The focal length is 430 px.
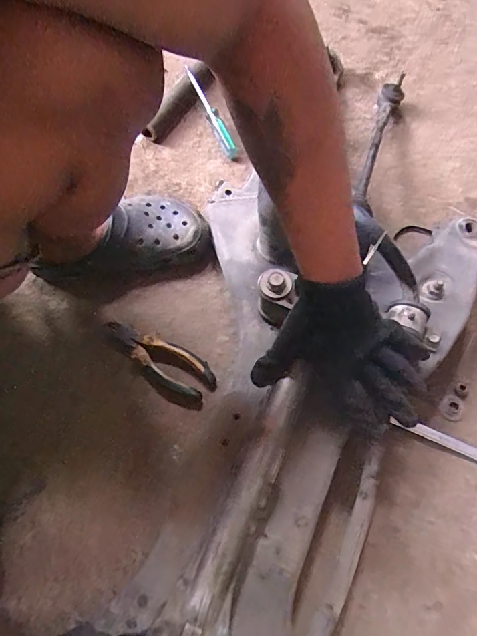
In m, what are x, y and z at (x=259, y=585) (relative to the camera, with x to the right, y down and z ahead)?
(0.020, 0.259, 0.421)

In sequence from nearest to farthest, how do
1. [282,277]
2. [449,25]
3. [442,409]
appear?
1. [282,277]
2. [442,409]
3. [449,25]

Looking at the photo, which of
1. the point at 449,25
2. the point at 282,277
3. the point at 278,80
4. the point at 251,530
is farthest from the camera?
the point at 449,25

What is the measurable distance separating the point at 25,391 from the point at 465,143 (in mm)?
758

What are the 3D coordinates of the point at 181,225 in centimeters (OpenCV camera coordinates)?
(-7.8, -12.7, 59.6)

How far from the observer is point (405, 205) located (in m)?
0.662

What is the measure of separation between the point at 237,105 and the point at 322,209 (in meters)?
0.097

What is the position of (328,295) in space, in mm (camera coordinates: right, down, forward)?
(95, -24, 460)

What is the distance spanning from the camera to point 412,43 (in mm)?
765

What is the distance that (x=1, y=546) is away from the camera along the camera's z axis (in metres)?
0.490

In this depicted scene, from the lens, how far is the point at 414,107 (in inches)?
29.19

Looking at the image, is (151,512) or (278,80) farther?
(151,512)

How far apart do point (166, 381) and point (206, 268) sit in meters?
0.170

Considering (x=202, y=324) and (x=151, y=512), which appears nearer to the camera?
(x=151, y=512)

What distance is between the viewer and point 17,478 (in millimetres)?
523

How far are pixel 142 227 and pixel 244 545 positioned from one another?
40.4cm

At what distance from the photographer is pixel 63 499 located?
52.0 cm

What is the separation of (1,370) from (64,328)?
0.299ft

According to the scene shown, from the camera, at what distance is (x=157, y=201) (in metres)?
0.617

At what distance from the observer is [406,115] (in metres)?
0.718

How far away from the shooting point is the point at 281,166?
312 mm

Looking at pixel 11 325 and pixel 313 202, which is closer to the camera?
pixel 313 202

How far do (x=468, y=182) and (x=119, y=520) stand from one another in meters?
0.691
